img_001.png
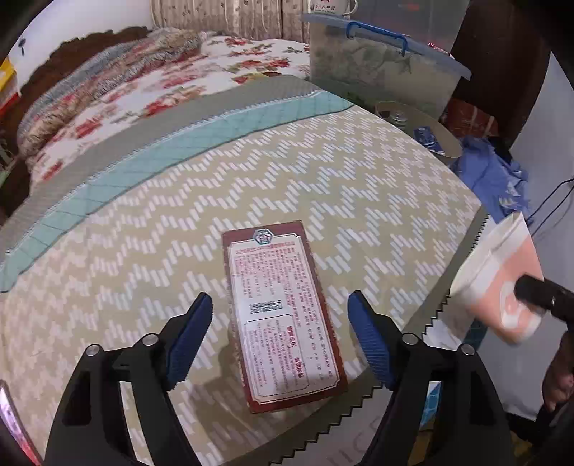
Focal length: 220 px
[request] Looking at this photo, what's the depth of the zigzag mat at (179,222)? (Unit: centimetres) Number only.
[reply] 18.3
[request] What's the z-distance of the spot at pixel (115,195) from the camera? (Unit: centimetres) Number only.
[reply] 20.1
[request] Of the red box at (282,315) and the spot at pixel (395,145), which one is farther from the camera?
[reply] spot at pixel (395,145)
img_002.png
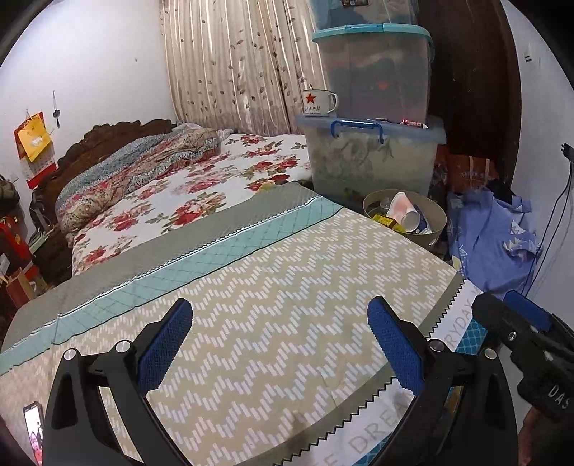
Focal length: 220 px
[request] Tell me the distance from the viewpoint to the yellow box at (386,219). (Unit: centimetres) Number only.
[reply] 43.1
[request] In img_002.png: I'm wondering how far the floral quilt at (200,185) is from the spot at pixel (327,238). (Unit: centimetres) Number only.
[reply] 76.6
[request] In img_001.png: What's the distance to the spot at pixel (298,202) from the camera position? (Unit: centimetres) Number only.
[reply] 20.0
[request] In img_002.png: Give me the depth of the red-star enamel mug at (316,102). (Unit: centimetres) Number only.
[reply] 55.9
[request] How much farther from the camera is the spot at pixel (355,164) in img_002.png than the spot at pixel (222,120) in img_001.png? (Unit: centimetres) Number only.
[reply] 30.2
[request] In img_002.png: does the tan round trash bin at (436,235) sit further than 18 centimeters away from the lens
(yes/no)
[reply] yes
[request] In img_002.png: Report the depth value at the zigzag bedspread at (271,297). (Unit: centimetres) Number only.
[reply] 29.5
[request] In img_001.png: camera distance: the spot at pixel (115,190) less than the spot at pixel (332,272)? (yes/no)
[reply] no
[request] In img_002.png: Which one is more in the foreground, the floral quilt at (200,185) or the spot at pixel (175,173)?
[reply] floral quilt at (200,185)
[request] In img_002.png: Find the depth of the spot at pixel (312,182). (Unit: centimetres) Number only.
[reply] 80.6
